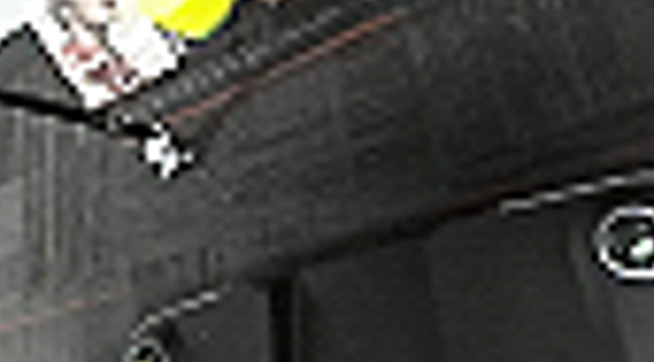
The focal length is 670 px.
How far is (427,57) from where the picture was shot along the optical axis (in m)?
0.97

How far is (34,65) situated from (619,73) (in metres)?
1.24

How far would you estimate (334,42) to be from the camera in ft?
3.48

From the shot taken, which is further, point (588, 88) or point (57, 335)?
point (57, 335)

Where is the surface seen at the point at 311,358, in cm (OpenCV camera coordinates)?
(-1.7, 18.3, 71.5)

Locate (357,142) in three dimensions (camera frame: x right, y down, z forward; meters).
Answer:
(0.044, -0.058, 1.011)

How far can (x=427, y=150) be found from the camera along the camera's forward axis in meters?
0.95

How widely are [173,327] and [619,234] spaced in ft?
1.63

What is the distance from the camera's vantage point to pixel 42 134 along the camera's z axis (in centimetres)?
146.8

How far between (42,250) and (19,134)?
0.997 feet

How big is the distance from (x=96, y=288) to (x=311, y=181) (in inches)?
20.91

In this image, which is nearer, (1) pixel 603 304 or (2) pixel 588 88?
(1) pixel 603 304

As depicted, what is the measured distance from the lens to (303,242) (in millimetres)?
1041

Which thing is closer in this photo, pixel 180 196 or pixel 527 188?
pixel 527 188

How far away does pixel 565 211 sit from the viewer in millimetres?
559

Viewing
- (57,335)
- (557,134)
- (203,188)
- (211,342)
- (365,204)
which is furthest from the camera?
(57,335)

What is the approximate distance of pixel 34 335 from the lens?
137.9cm

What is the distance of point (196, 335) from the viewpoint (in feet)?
2.52

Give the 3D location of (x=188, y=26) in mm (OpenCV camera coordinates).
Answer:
(-173, -192, 818)

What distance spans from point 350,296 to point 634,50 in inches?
17.62

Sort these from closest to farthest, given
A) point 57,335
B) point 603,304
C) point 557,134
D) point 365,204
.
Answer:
point 603,304 < point 557,134 < point 365,204 < point 57,335

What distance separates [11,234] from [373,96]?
0.94 metres

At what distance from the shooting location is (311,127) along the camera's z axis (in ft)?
3.49
